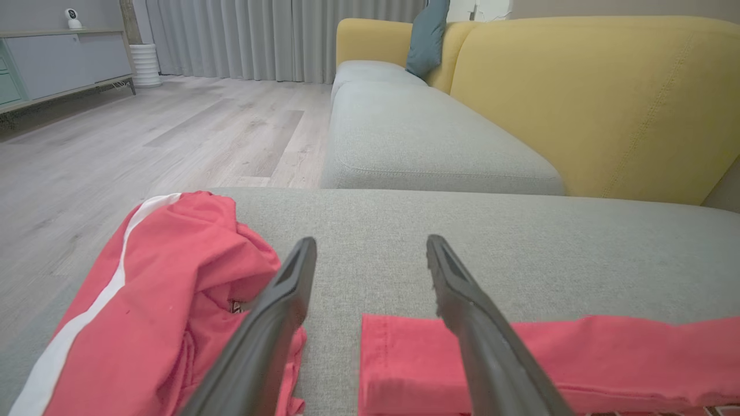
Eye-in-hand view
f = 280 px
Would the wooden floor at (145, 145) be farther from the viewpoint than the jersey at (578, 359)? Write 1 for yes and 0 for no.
1

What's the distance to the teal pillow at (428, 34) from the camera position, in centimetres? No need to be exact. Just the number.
164

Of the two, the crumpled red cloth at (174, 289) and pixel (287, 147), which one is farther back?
pixel (287, 147)

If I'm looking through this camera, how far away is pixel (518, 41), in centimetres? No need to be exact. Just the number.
92

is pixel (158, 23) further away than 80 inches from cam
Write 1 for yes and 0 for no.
1

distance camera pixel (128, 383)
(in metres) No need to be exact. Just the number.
0.15

